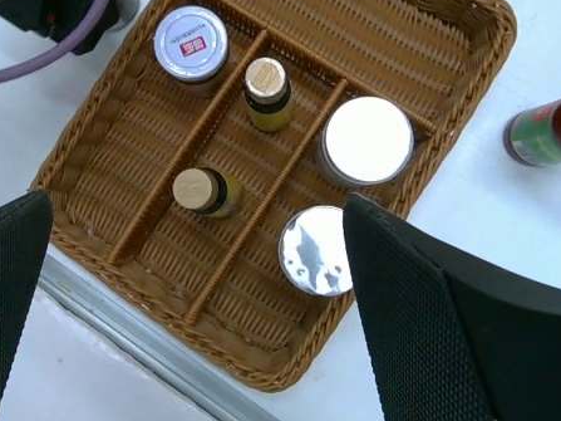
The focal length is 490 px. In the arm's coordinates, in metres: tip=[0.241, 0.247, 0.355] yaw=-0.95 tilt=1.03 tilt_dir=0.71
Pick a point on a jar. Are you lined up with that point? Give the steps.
Jar: at (192, 43)
Going straight down, the gripper lands at: (257, 210)
Error right in the image: about -0.050 m
Error up in the image: about 0.135 m
Image right, in the arm's axes = (cos(yaw), sin(yaw)) = (cos(-0.95), sin(-0.95)) = (0.582, -0.813)
Image up, in the arm's axes = (-sin(yaw), cos(yaw)) = (0.813, 0.582)
Move = error right * image right + error up * image up = -0.050 * (0.582, -0.813) + 0.135 * (0.813, 0.582) = (0.081, 0.119) m
New position = tip + move = (0.241, 0.247) + (0.081, 0.119) = (0.322, 0.366) m
Length of the move = sqrt(0.081^2 + 0.119^2) = 0.144 m
Lined up (within 0.02 m)? 0.144 >= 0.02, so no
